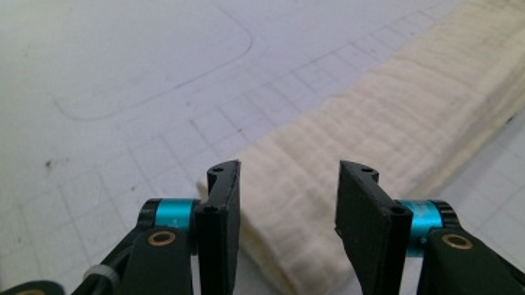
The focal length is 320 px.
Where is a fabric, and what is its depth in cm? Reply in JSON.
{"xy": [415, 117], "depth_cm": 16.4}
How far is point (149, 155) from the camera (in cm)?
17.5
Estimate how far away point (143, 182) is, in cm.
16.5
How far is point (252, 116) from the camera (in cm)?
19.2
